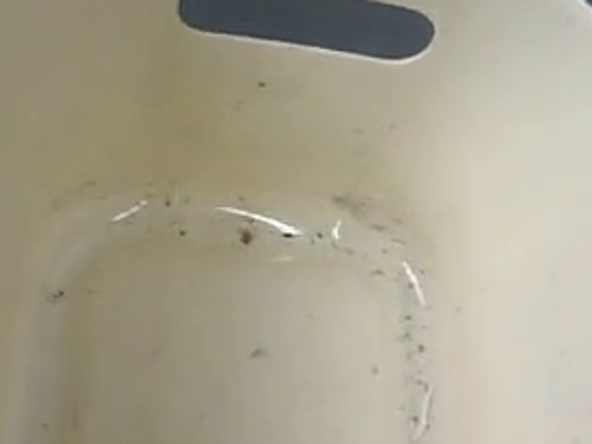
Question: What's the camera's distance to point x=86, y=22 (centimetres)?
Answer: Point x=86, y=22 sits about 28.9cm away.

Question: Tell which is farther away: point x=419, y=252 or point x=39, y=150.
Answer: Point x=419, y=252 sits farther back.

Question: What's the camera depth reading for point x=492, y=127 (centimetres)?
Answer: That's 32.5cm.

Question: Which is farther out, point x=486, y=124 or point x=291, y=295?
Answer: Farther: point x=291, y=295

Question: how far away is point x=336, y=434 from the camera in this shot
In centimetres, please.
Answer: 36.4cm from the camera.

Question: Distance, point x=419, y=252 to point x=492, y=127 (centimetres)?
Answer: Around 8.1cm, point to point.

